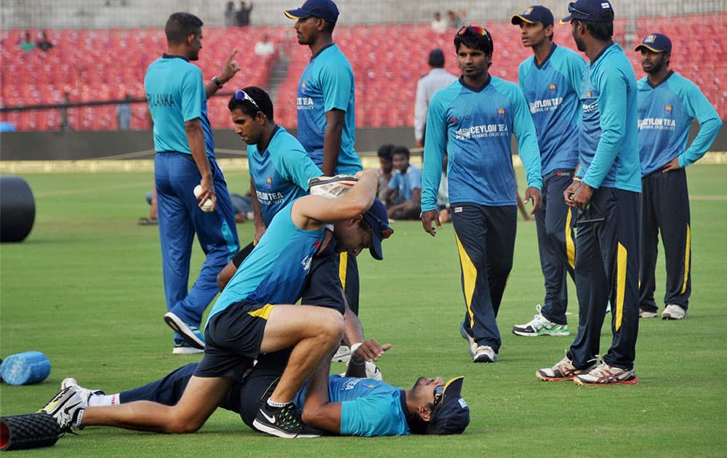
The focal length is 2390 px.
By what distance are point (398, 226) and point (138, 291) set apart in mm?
15187

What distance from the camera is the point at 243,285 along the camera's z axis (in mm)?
12273

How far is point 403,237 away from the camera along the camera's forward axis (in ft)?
120

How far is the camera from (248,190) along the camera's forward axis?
4778 cm

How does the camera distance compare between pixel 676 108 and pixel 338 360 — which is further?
pixel 676 108

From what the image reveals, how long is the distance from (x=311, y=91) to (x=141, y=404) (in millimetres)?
5428

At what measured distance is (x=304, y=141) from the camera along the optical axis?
57.8ft

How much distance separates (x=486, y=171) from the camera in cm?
1716

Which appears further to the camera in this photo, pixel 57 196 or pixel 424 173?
pixel 57 196

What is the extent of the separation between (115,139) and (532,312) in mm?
53894

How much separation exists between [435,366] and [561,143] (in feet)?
11.2

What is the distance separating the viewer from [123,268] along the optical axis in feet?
96.9

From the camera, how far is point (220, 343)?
1195 centimetres

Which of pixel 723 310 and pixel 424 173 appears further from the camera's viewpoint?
pixel 723 310

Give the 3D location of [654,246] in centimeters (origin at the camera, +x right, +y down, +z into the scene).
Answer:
(263, 15, 2152)

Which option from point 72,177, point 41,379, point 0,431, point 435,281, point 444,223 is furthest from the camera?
point 72,177

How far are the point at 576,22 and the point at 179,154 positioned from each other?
16.2 feet

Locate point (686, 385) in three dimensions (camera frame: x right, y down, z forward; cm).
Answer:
(197, 96, 1457)

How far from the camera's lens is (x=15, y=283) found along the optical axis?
26937mm

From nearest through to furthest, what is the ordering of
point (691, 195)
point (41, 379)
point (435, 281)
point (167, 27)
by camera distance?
point (41, 379), point (167, 27), point (435, 281), point (691, 195)

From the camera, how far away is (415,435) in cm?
1217

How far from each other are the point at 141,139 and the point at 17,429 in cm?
6355

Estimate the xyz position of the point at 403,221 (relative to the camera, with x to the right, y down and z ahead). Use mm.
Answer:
(714, -135, 42219)
